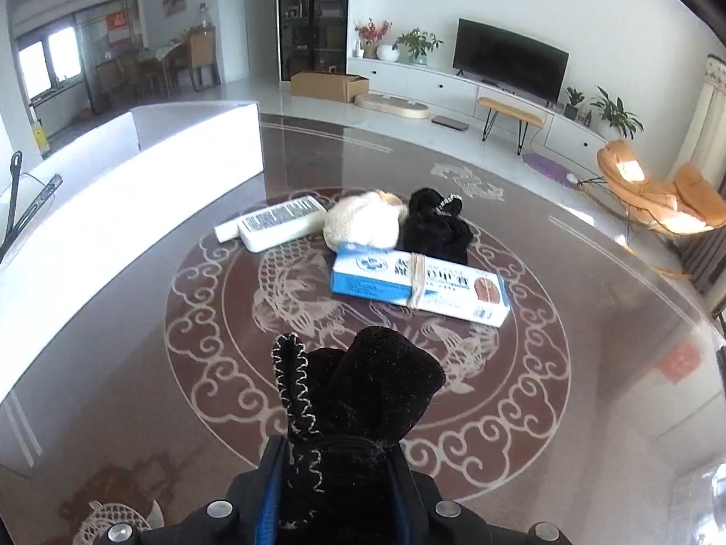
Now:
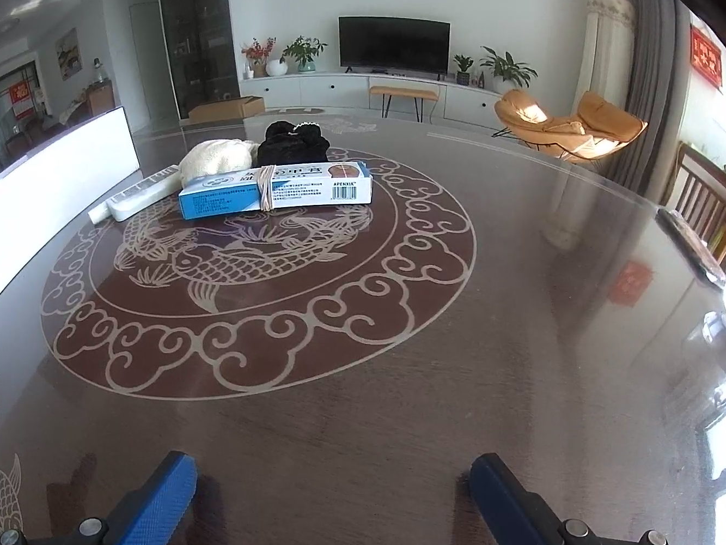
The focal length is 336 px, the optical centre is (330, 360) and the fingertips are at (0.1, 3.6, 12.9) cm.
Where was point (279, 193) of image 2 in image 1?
[427, 298]
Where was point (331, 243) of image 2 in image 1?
[464, 371]
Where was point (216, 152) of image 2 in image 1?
[368, 217]
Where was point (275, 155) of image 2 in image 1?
[426, 243]
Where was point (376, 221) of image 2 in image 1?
[500, 351]
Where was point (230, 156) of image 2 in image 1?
[381, 228]
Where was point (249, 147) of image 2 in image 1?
[398, 215]
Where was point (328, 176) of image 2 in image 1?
[474, 297]
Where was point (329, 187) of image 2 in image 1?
[472, 307]
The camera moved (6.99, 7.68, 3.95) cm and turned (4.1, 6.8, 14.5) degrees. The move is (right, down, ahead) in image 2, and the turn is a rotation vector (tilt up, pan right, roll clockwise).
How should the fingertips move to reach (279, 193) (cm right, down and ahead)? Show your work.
Same point in image 1: (427, 298)
Lens distortion: too large to triangulate
Estimated depth ≈ 21.7 cm
Right of the camera ≈ -3.6 cm
Down from the camera ≈ -11.9 cm
Offset = (right, down, depth) − fingertips = (-3.6, -11.9, 21.7) − (0.1, 3.6, 12.9) = (-3.7, -15.5, 8.8) cm
If I closed now, would that point be between the fingertips? no
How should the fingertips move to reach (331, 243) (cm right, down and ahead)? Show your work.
Same point in image 1: (464, 371)
Lens distortion: small
Corrected for the turn = (464, 371) rotated by (-4.1, -6.8, -14.5) degrees = (422, 366)
Parallax in y = 366 − 243 = 123 px
Pixels from centre = 366 − 360 = 6 px
Depth = (focal length × move down − pixels from centre × move ahead) ÷ parallax = (336 × 7.68 − 6 × 3.95) ÷ 123 = (2580.48 − 23.7) ÷ 123 = 2556.78 ÷ 123 = 20.8 cm
Right of the camera ≈ 0.1 cm
Down from the camera ≈ -7.5 cm
Offset = (right, down, depth) − fingertips = (0.1, -7.5, 20.8) − (0.1, 3.6, 12.9) = (0.0, -11.1, 7.9) cm
If I closed now, would that point be between the fingertips? no
